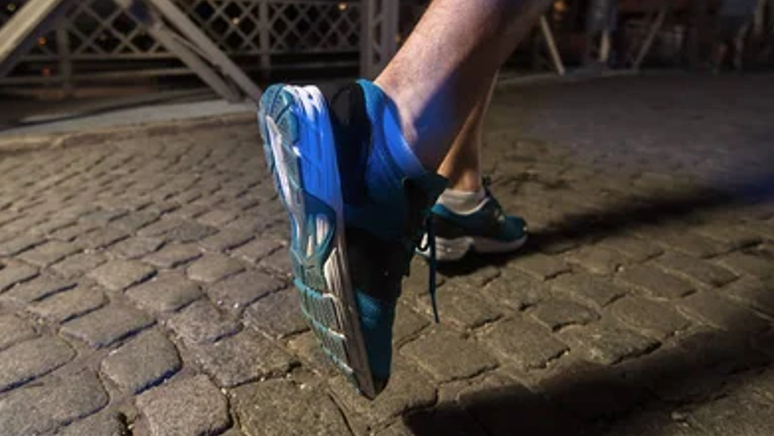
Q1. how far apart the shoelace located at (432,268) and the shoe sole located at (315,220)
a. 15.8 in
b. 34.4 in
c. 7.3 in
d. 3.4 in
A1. c

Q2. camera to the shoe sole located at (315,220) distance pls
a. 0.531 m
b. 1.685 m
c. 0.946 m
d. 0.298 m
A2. a

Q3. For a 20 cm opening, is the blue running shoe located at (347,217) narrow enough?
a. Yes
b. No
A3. a

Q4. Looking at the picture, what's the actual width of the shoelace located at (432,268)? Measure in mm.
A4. 6 mm.

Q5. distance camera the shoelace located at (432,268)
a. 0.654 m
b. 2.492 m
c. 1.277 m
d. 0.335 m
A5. a

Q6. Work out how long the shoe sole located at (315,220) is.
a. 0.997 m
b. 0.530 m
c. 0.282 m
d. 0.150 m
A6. c

